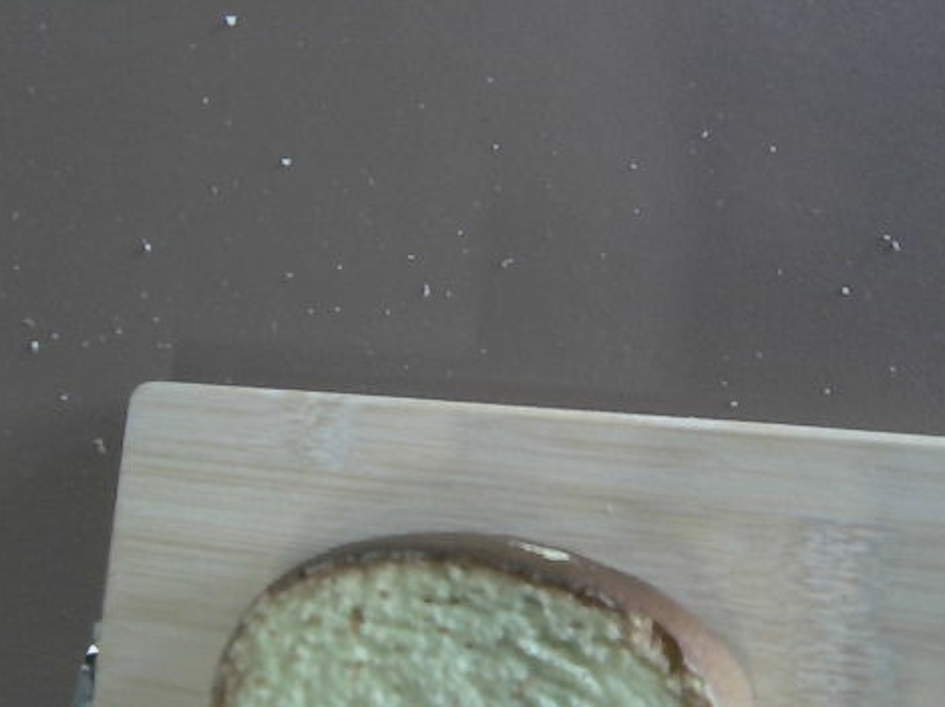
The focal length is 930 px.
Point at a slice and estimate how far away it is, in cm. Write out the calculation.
Location: (407, 663)
Opposite edges: (220, 666), (738, 666)
Size in the image = 738 − 220 = 518 px
Actual size ≈ 10.2 cm
Depth = focal length × actual size / size in the image = 930 × 10.2 / 518 = 18.3 cm
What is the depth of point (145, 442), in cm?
21.7
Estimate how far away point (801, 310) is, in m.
0.201
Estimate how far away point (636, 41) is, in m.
0.217
